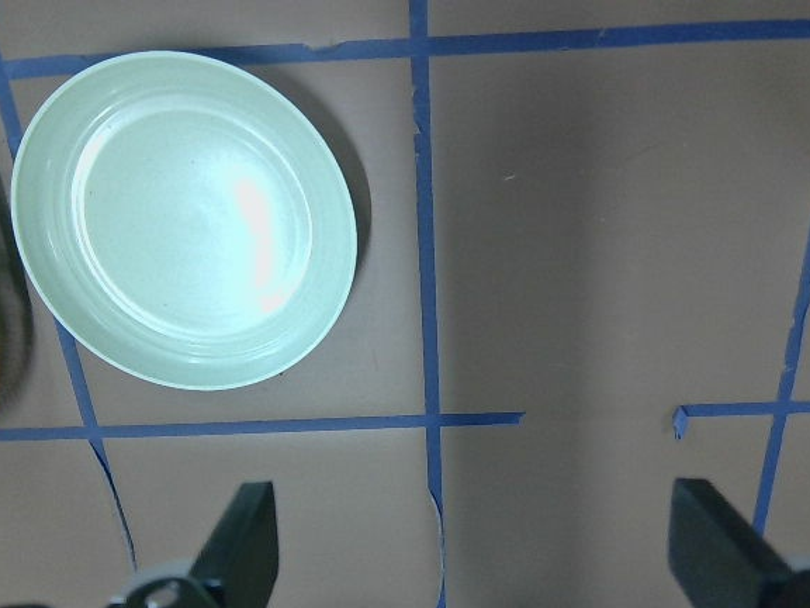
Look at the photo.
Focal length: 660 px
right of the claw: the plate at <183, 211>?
no
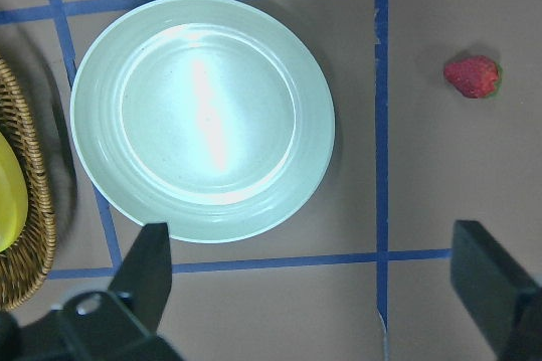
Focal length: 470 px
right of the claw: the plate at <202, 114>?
no
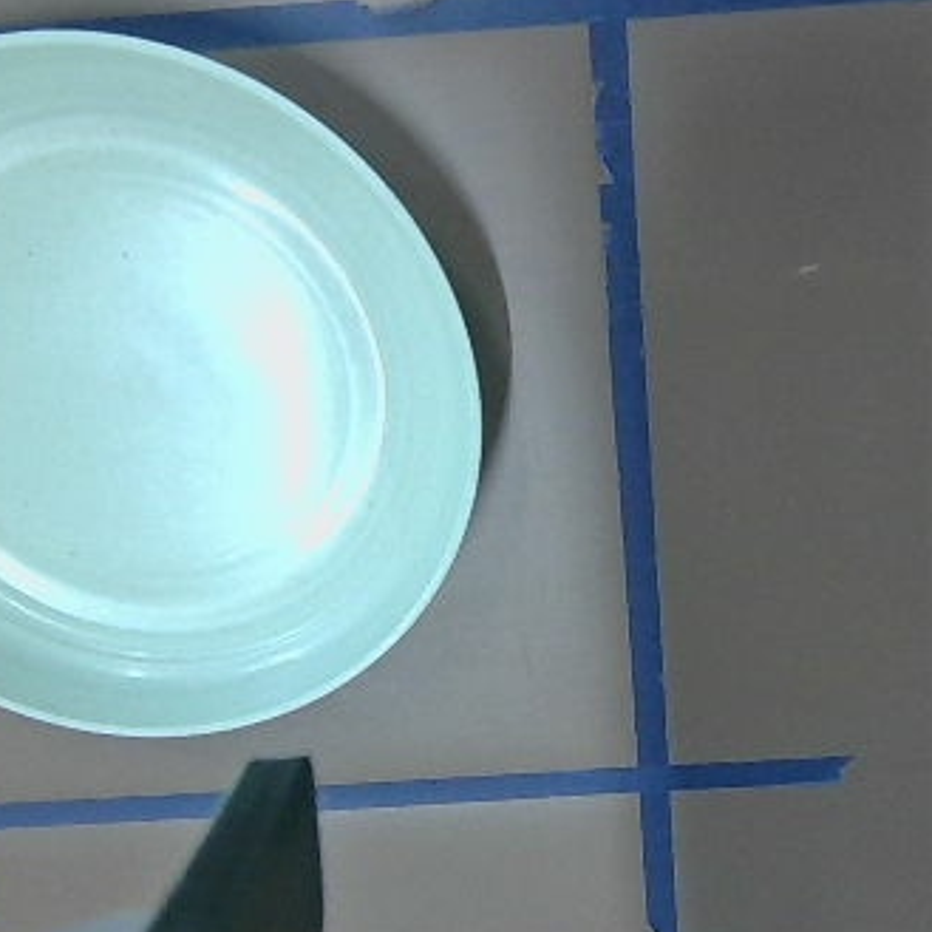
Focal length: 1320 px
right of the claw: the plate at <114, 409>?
no
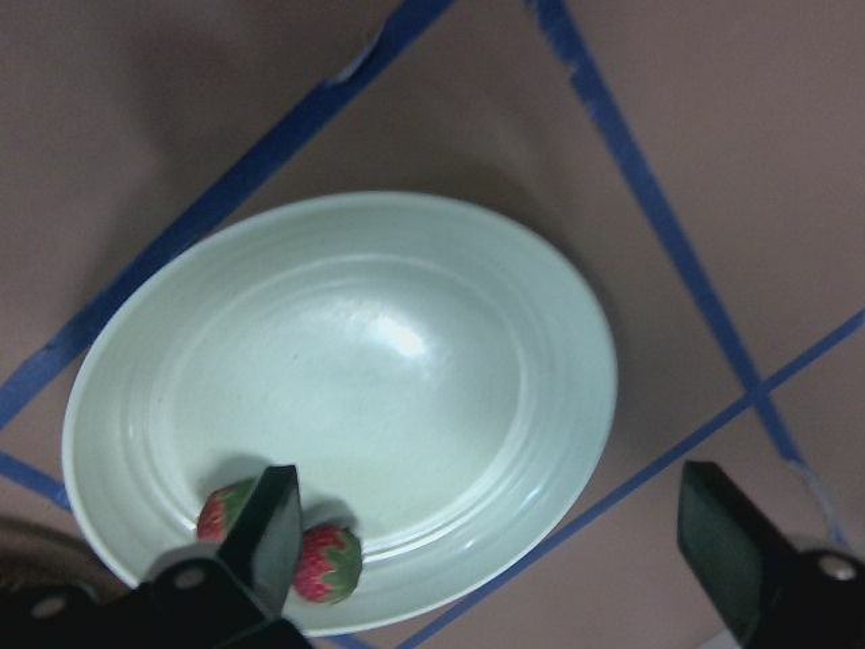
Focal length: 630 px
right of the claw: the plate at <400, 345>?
no
